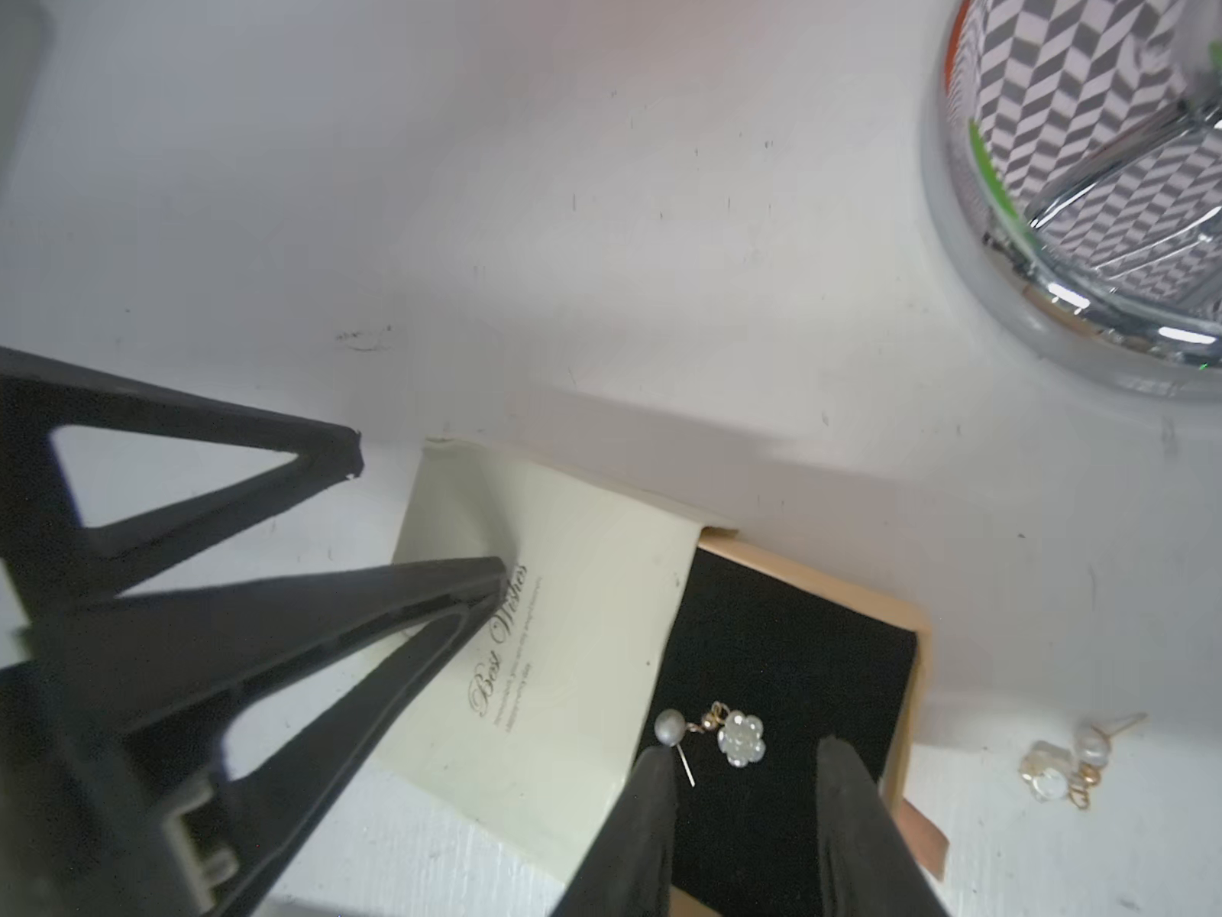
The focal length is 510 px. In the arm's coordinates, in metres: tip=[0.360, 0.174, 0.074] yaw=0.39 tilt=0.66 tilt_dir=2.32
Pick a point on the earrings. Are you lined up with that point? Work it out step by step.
Earrings: pixel (738, 739)
Spot straight below the gripper: (742, 717)
Error right in the image ≈ -0.001 m
Error up in the image ≈ -0.004 m
Image right, in the arm's axes = (cos(yaw), sin(yaw)) = (cos(0.39), sin(0.39)) = (0.925, 0.380)
Image up, in the arm's axes = (-sin(yaw), cos(yaw)) = (-0.380, 0.925)
Move = error right * image right + error up * image up = -0.001 * (0.925, 0.380) + (-0.004) * (-0.380, 0.925) = (0.001, -0.004) m
Goal = tip + move = (0.360, 0.174) + (0.001, -0.004) = (0.361, 0.170) m
Distance to move = sqrt(0.001^2 + (-0.004)^2) = 0.004 m
Lined up (within 0.02 m)? 0.004 < 0.02, so yes
